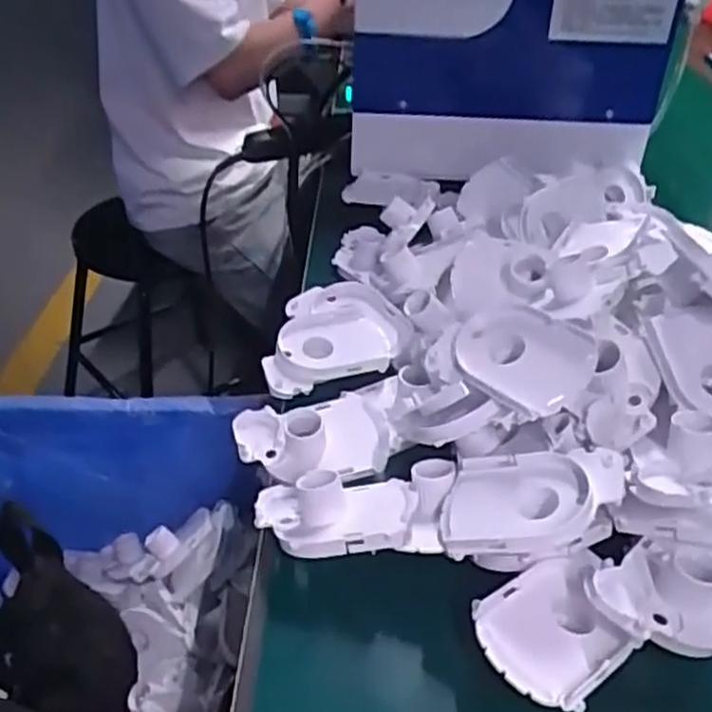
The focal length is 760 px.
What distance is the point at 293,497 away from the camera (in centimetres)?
48.8

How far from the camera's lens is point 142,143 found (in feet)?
3.745

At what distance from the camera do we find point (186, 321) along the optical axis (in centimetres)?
145.7

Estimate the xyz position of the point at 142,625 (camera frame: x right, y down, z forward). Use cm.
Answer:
(-20.8, 26.3, 74.4)

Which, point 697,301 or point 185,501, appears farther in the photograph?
point 185,501

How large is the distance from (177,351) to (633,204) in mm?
1029

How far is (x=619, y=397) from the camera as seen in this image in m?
0.450

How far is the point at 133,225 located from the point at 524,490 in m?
0.958

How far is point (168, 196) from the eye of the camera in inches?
46.17

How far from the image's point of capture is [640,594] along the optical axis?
1.317ft

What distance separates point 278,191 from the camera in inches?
48.20

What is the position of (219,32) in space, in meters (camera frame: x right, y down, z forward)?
(-0.166, -0.395, 0.929)

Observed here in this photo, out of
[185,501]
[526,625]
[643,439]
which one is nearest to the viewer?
[526,625]

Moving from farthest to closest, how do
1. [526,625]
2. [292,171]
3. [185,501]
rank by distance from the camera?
[292,171] → [185,501] → [526,625]

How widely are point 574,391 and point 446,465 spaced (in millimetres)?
89

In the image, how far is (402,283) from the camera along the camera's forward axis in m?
0.631

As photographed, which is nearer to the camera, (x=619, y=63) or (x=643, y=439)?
(x=643, y=439)

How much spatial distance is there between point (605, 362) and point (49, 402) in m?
0.552

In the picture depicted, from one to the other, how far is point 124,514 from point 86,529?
0.051 metres

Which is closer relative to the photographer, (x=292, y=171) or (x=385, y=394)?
(x=385, y=394)

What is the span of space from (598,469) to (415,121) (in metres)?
0.471

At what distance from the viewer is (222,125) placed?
1117 mm

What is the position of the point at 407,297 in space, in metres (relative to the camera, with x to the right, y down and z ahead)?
(0.042, -0.047, 0.616)
